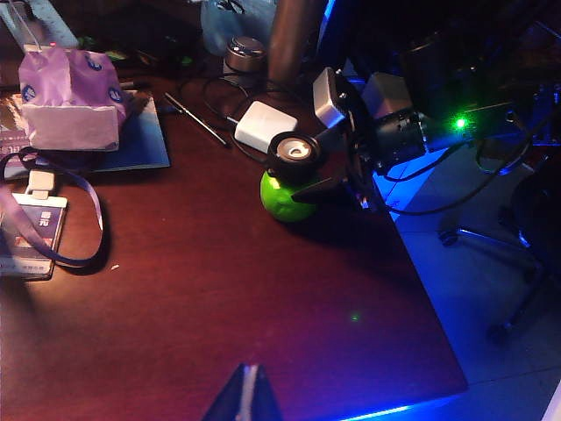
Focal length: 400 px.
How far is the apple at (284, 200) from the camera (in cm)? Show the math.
Physical size ~ 7.3 cm
Edge pixels: (261, 192), (314, 211)
Size in the image = sqrt((314 - 261)**2 + (211 - 192)**2) = 56 px
Depth = focal length * physical size / size in the image = 400 * 7.3 / 56 = 52.1 cm
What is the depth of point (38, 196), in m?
0.466
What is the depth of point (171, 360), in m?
0.398
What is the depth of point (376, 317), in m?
0.483
